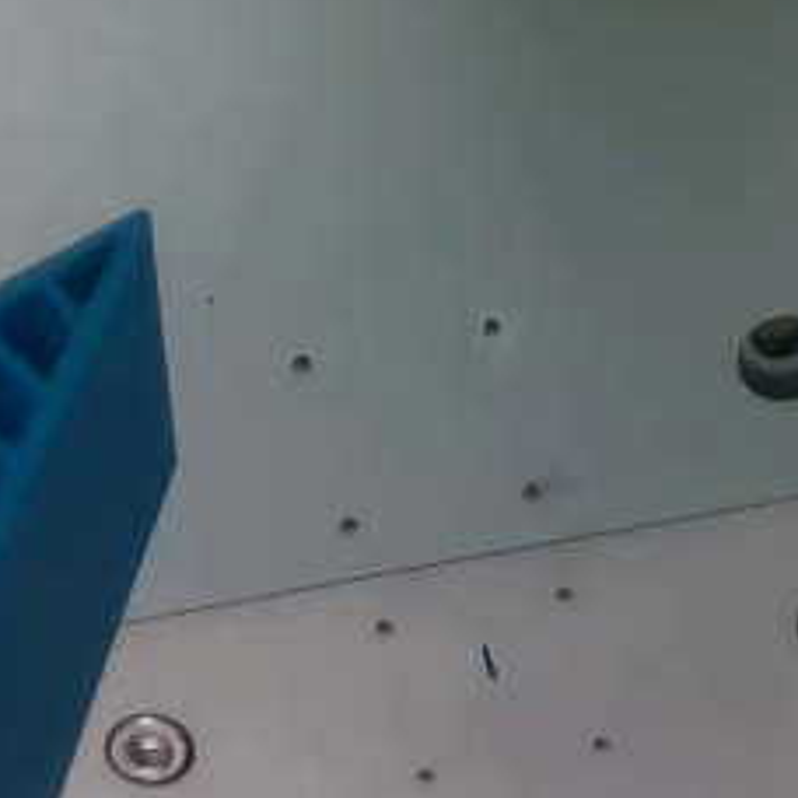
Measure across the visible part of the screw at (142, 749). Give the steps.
Physical size: about 1.8 cm
Opposite edges: (106, 749), (194, 749)
Apparent size = 194 - 106 = 88 px
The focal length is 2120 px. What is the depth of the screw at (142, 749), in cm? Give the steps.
Depth = focal length * physical size / apparent size = 2120 * 1.8 / 88 = 43.4 cm
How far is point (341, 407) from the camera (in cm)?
40.6
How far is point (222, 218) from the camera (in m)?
0.388
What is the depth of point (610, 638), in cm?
43.0
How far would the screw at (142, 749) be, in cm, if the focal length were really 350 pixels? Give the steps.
Depth = focal length * physical size / apparent size = 350 * 1.8 / 88 = 7.2 cm
